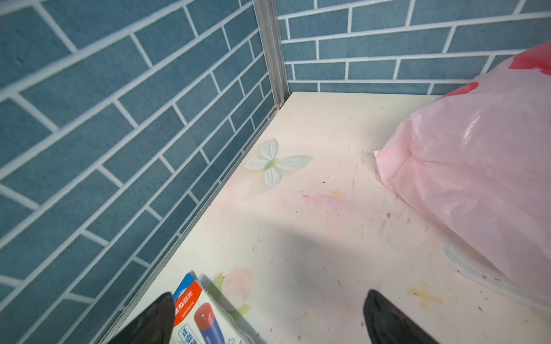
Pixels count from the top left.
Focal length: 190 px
pre-approach TCP alignment for the red-and-blue printed carton at column 191, row 309:
8.7 cm left and 12.6 cm down
the red-and-blue printed carton at column 191, row 309 forward distance from tips along the approach axis:
7.1 cm
